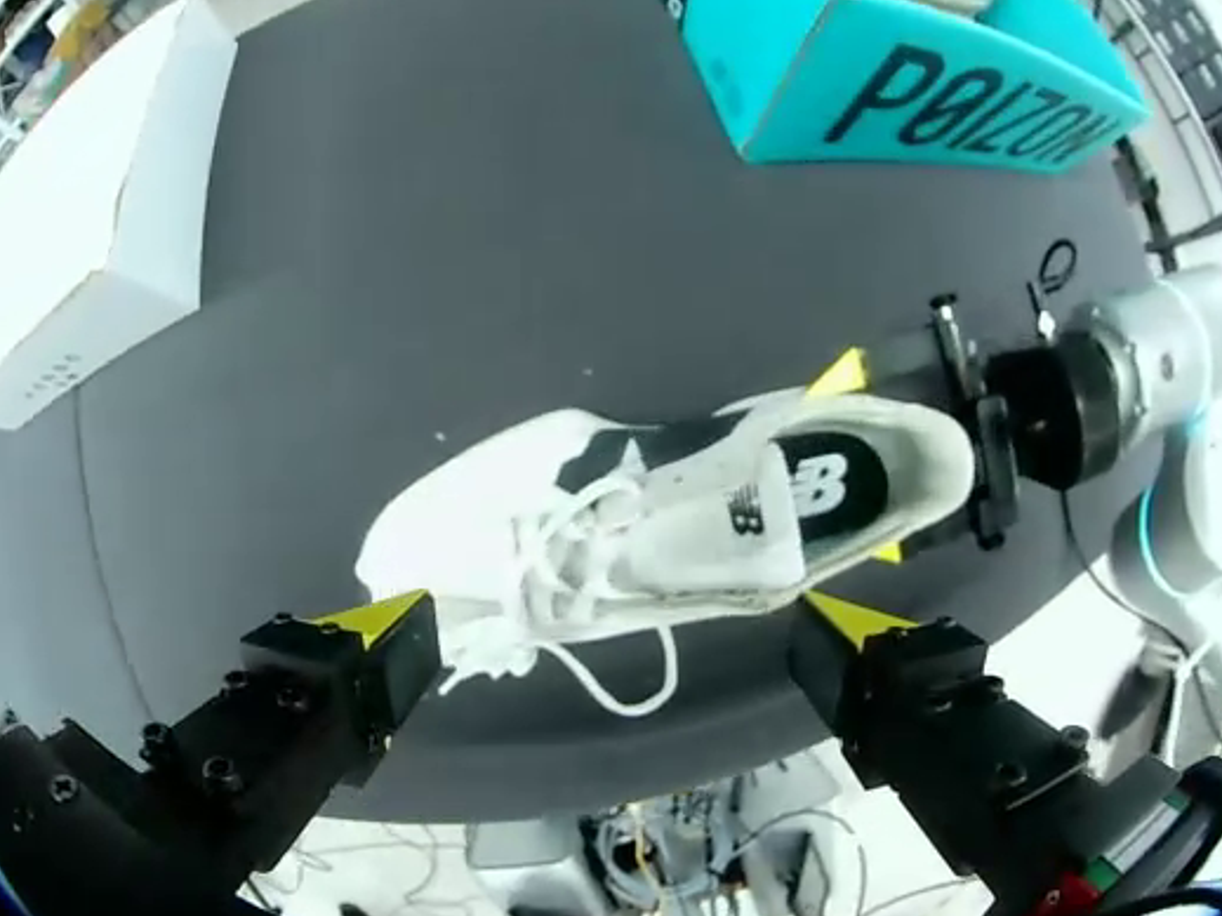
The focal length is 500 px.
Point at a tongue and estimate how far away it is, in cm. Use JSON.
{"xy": [728, 535], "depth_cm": 16.4}
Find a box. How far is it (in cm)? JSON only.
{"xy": [822, 69], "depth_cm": 19.3}
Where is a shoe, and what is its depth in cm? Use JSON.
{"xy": [578, 528], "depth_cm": 18.9}
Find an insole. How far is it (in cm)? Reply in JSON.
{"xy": [839, 476], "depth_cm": 23.4}
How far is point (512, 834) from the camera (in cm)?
73.5
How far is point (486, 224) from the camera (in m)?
0.274
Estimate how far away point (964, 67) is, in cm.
17.7
